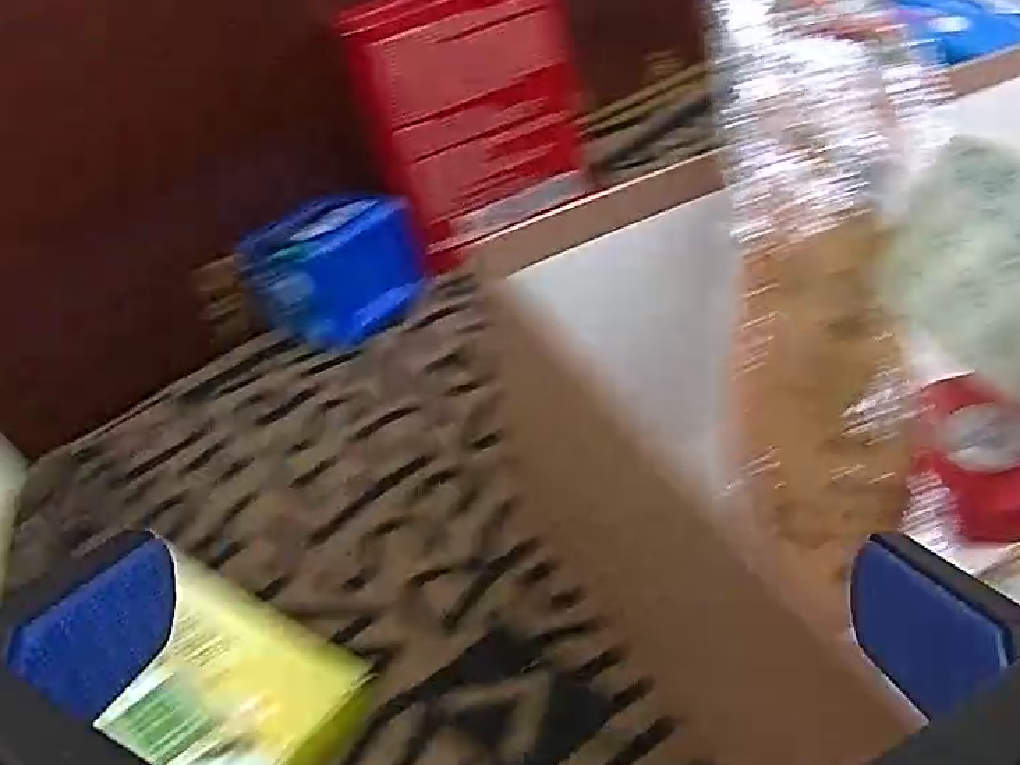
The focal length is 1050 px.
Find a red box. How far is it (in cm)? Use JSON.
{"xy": [466, 78], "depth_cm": 50.6}
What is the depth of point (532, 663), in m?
0.317
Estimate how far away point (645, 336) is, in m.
0.347
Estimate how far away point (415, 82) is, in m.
0.496
